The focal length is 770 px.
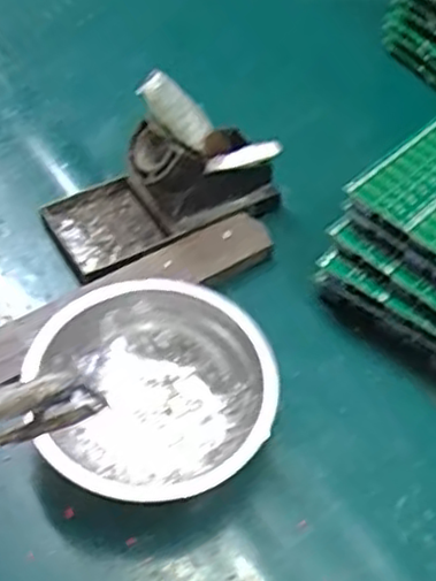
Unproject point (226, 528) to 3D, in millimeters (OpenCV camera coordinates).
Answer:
(4, 120, 396)

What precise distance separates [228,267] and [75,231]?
0.342ft

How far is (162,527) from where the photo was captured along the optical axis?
1.301 feet

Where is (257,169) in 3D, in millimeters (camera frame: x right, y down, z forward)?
(26, -80, 510)

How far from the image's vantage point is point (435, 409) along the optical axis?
44.5 centimetres

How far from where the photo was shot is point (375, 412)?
444 millimetres

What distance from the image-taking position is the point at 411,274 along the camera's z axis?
1.429 ft

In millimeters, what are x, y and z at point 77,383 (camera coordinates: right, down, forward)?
(-58, 38, 319)

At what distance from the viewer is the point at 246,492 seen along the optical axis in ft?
1.340

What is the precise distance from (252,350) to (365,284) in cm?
8.1

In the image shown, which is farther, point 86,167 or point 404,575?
point 86,167

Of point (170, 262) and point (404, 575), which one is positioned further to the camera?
point (170, 262)

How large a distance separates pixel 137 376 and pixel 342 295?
131 mm

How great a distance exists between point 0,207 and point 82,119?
0.107m

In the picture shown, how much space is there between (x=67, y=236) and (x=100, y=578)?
216 mm

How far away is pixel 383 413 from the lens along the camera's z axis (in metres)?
0.443

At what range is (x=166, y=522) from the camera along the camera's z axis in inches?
15.72

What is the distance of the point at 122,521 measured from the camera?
39.5 cm

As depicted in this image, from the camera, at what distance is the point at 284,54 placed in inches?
40.62

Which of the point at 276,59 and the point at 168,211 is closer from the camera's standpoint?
the point at 168,211

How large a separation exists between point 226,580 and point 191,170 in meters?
0.237

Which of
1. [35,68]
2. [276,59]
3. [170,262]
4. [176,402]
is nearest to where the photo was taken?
[176,402]

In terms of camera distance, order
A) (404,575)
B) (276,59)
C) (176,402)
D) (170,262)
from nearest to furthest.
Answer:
(404,575) → (176,402) → (170,262) → (276,59)
